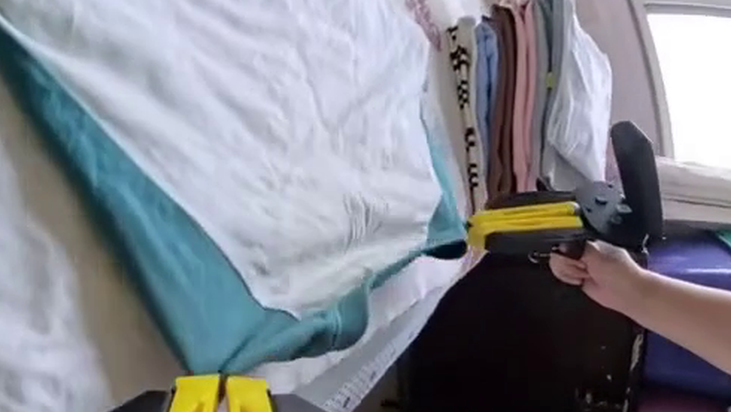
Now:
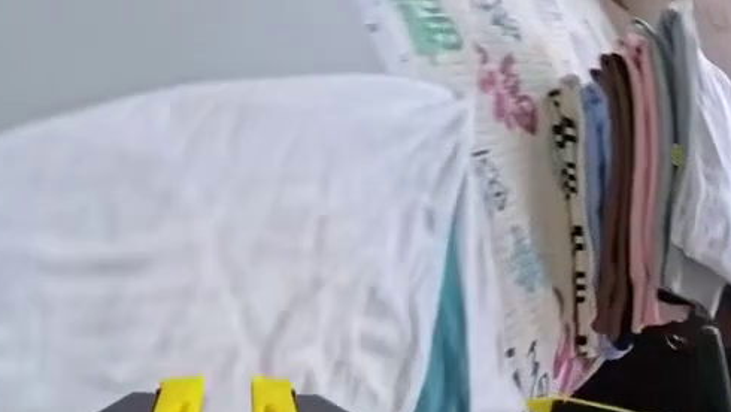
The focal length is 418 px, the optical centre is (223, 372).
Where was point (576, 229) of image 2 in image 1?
[469, 130]
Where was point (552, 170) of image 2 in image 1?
[451, 84]
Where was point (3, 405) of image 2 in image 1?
[111, 55]
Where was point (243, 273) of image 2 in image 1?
[295, 42]
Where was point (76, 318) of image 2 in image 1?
[184, 13]
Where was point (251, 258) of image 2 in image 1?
[299, 34]
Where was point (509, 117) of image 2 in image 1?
[424, 34]
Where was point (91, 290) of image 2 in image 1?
out of view
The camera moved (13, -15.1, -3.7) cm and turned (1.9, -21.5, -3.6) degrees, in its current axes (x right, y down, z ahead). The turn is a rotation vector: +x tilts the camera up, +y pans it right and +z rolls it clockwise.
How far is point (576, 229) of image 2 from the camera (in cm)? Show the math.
Same point in image 1: (469, 130)
Lens distortion: too large to triangulate
Depth by eye ≈ 38.3 cm
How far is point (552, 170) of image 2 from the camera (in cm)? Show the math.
Same point in image 1: (451, 84)
Lens distortion: too large to triangulate
Depth by eye ≈ 36.8 cm
